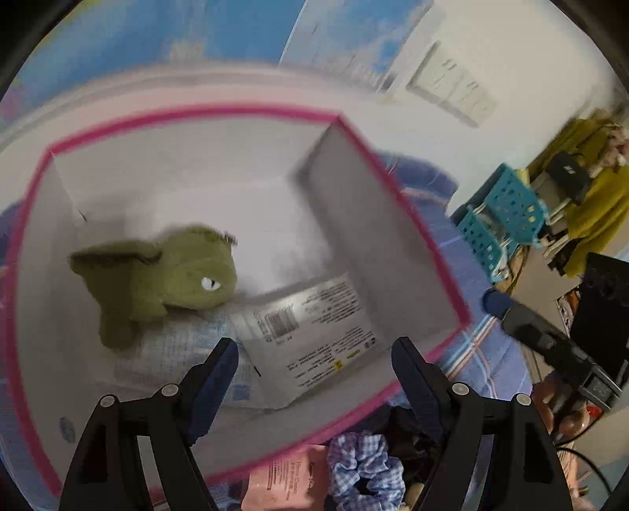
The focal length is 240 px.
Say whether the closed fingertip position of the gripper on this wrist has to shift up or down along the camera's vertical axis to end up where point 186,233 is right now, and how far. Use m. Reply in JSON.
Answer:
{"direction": "up", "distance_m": 0.065}

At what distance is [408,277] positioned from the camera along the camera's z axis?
20.6 centimetres

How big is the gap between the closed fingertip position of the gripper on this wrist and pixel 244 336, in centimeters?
7.4

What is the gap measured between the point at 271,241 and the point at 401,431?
0.723ft

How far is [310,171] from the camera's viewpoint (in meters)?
0.286

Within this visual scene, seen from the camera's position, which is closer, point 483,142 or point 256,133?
point 256,133

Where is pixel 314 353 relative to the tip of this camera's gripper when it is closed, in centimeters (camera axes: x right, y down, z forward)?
(0.0, 2.9, 6.4)

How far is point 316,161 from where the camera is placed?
0.888ft

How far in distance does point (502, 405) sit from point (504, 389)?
352mm

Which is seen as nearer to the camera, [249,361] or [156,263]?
[156,263]

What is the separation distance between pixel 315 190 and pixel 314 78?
142 mm

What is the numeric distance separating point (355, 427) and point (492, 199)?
81.5 centimetres

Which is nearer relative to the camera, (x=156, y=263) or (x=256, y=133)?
(x=156, y=263)

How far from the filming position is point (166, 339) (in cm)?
14.6

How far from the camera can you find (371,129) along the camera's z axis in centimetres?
29.5

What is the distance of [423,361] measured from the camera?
0.293ft

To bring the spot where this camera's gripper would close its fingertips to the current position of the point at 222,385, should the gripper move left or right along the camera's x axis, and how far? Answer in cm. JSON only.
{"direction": "left", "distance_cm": 3.9}

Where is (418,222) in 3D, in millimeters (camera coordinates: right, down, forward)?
(85, -44, 184)

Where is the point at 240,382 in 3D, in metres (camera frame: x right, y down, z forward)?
(-0.058, 0.081, 0.167)

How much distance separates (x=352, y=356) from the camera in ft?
0.682

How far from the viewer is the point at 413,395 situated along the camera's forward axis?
0.083m

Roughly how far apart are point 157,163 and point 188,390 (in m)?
0.210

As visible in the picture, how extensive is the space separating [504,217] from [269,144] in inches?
30.54

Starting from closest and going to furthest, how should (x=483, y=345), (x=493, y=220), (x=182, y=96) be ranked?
(x=182, y=96) → (x=483, y=345) → (x=493, y=220)

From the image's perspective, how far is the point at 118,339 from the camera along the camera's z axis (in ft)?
0.397

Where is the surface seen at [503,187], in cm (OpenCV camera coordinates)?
(61.3, -29.1, 57.4)

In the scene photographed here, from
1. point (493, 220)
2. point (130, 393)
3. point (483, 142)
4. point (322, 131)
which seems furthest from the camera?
point (493, 220)
